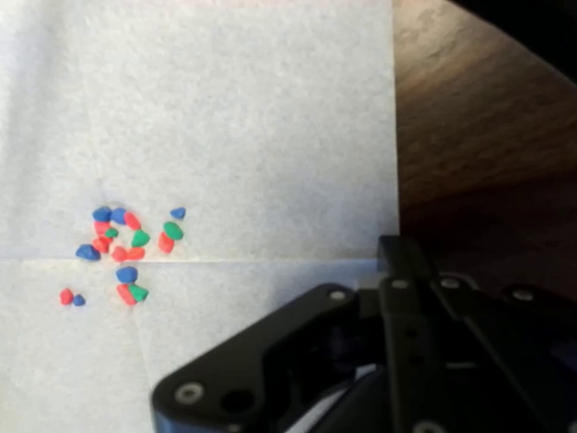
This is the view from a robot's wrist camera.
Note to self: check how much farther the spot at pixel 88,273 is from the camera than the spot at pixel 362,411. Use inches. Answer: Just about 5.0 inches.
Which is further into the scene, the substance at 88,252 or the spot at pixel 415,136? Answer: the substance at 88,252
Between the substance at 88,252 and the spot at pixel 88,273, what's the distance, in inches? Answer: It's about 0.5 inches.
